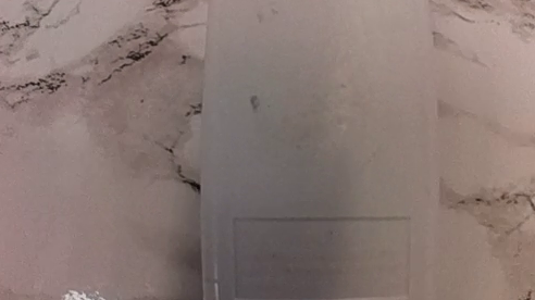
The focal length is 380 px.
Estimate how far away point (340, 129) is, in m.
0.077
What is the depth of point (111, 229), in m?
0.097
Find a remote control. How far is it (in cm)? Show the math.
Location: (318, 163)
Edges: (201, 197), (437, 197)
Size in the image = 437 - 201 = 236 px
Real size ~ 5.1 cm
Distance from the camera = focal length * real size / size in the image = 380 * 5.1 / 236 = 8.2 cm
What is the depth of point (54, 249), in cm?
9.5
